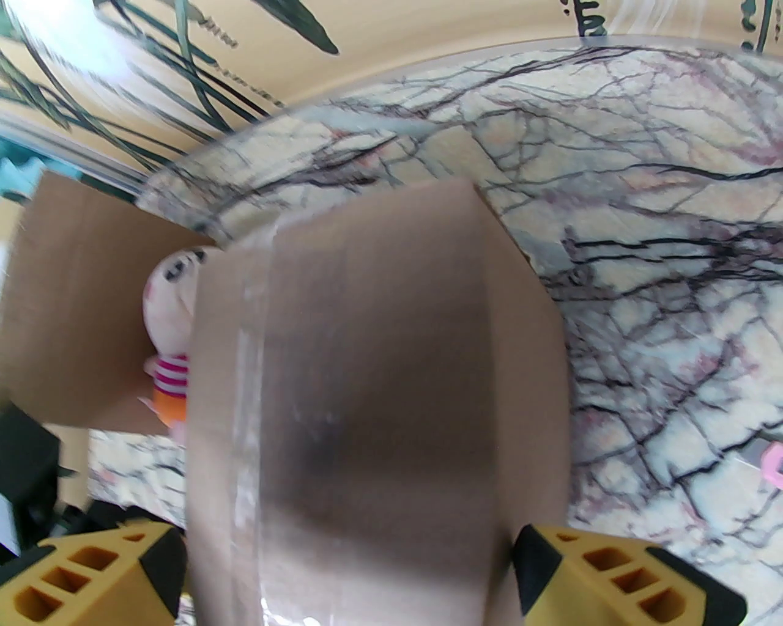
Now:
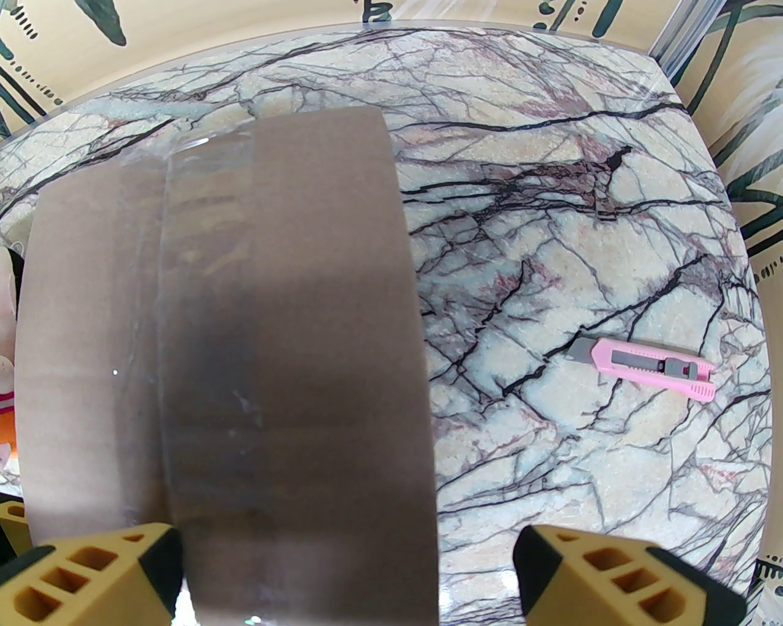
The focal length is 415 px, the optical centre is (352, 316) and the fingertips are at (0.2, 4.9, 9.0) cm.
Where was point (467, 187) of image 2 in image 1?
[686, 246]
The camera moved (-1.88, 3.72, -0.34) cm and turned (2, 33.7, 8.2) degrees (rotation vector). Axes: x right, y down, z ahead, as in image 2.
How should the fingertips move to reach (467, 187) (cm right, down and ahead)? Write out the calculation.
Match in image 1: (686, 246)
Lens distortion: too large to triangulate
Depth by eye ≈ 28.2 cm
Right of the camera ≈ 8.4 cm
Down from the camera ≈ -9.5 cm
Offset = (right, down, depth) - fingertips = (8.4, -9.5, 28.2) - (0.2, 4.9, 9.0) = (8.2, -14.4, 19.2) cm
Between the fingers? no
